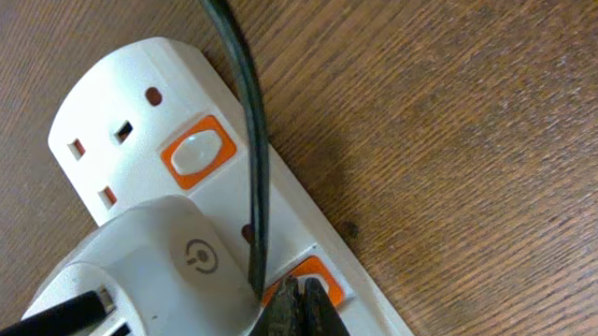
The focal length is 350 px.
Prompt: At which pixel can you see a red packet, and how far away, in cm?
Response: no red packet in this image

Prompt: How far is the socket at <146, 125> to pixel <364, 140> in cm? Number only.
Response: 7.1

